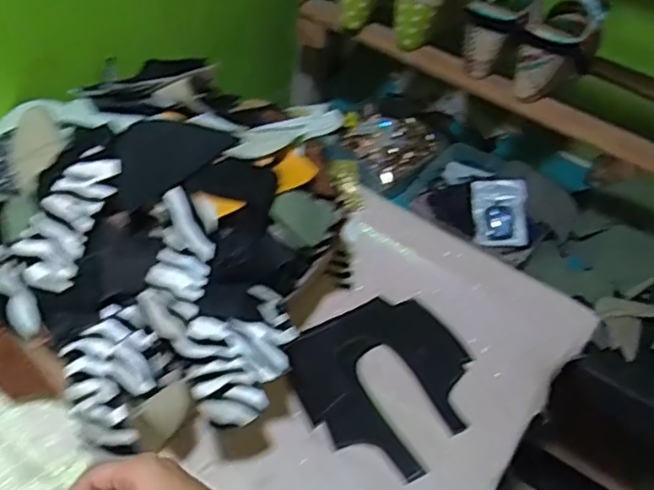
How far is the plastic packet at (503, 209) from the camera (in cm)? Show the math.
Endpoints: (500, 179), (500, 247)
Physical size ≈ 9.9 cm
Apparent size = 247 - 179 = 68 px
Focal length ≈ 650 px
Distance = focal length * physical size / apparent size = 650 * 9.9 / 68 = 94.6 cm
